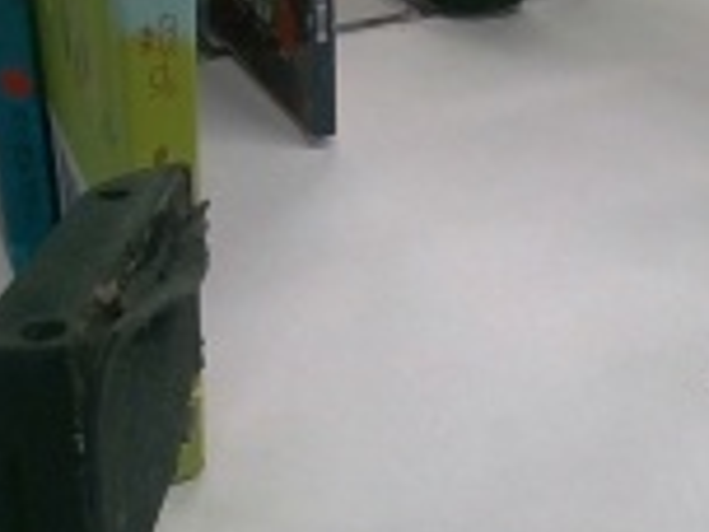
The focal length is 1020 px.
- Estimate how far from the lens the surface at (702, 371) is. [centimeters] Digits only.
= 21.3
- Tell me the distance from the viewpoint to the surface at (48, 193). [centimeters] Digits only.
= 18.3
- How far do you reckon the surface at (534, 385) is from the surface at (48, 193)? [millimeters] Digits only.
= 100
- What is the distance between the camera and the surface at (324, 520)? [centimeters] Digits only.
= 17.1
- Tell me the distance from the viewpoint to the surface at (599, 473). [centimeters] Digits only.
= 18.7
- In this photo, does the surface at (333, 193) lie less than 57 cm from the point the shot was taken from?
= Yes
